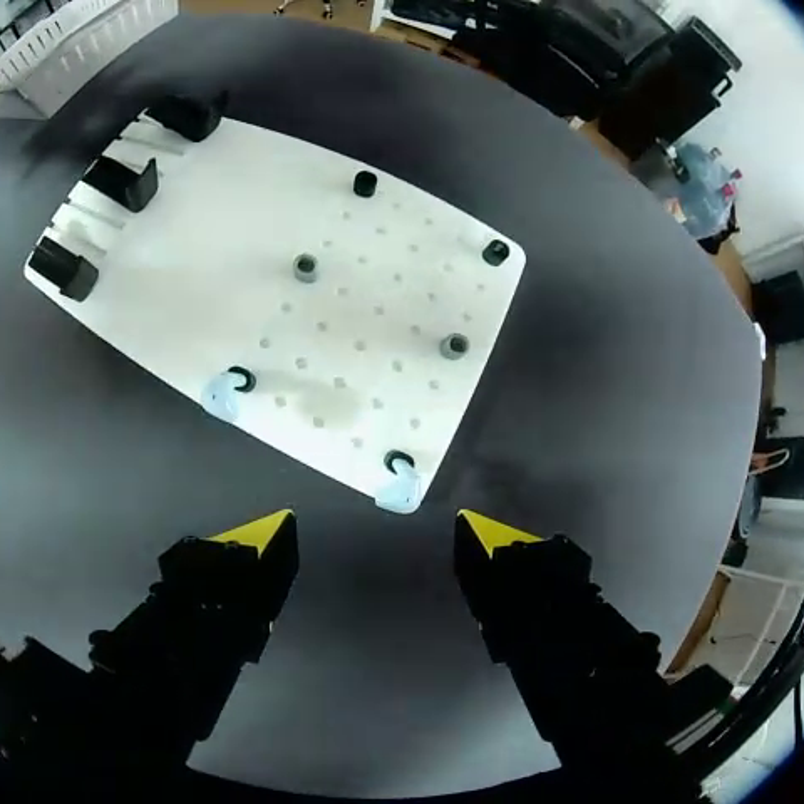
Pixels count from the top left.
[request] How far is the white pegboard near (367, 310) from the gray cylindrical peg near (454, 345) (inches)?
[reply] It's about 1.8 inches.
